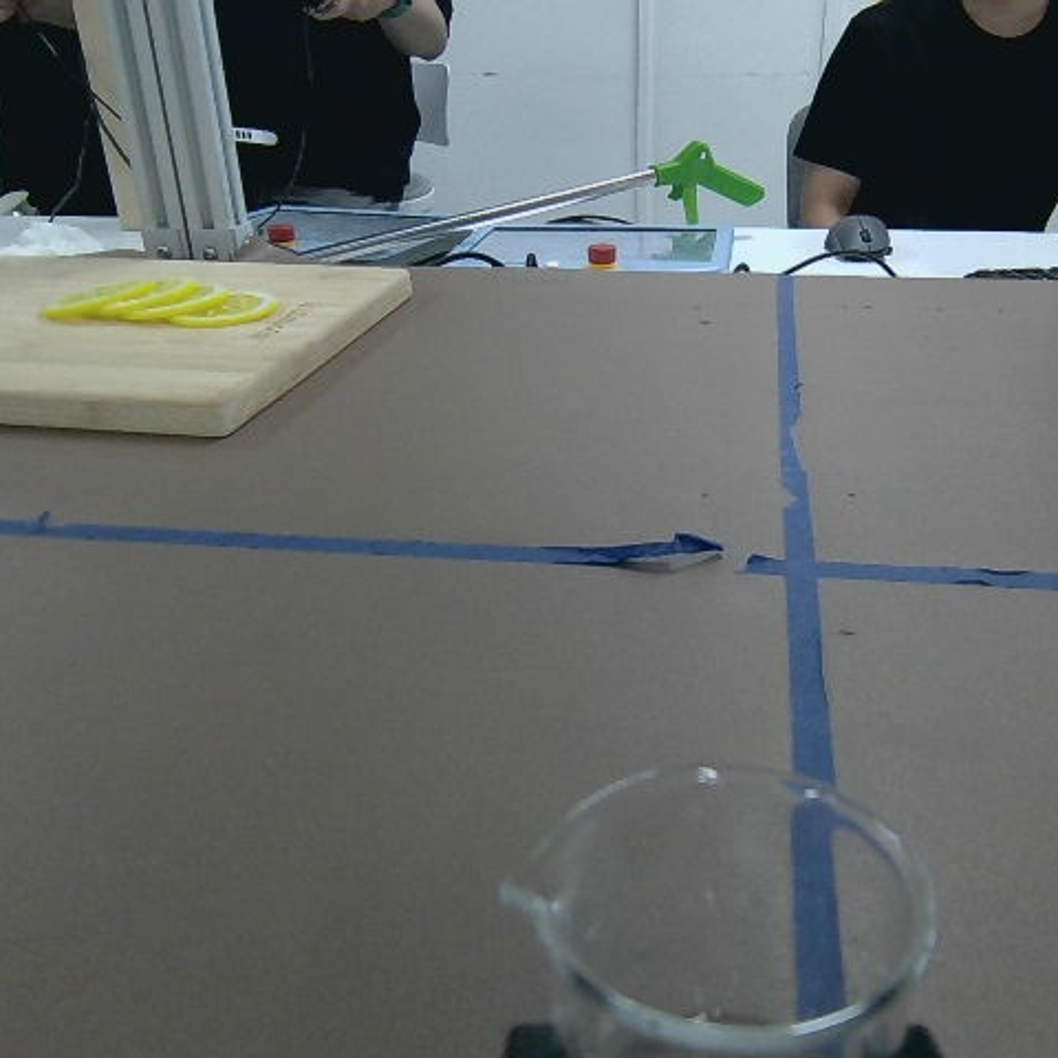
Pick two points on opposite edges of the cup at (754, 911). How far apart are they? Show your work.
Physical size ~ 8.2 cm
Endpoints: (525, 911), (933, 911)
Size in pixels = 933 - 525 = 408 px
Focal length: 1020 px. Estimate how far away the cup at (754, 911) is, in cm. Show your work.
Distance from the camera = focal length * physical size / size in pixels = 1020 * 8.2 / 408 = 20.5 cm
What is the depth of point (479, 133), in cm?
249.6
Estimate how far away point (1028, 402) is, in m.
0.473
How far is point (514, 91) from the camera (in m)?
2.442
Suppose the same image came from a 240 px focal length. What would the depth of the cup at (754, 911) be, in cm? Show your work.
Distance from the camera = focal length * physical size / size in pixels = 240 * 8.2 / 408 = 4.8 cm
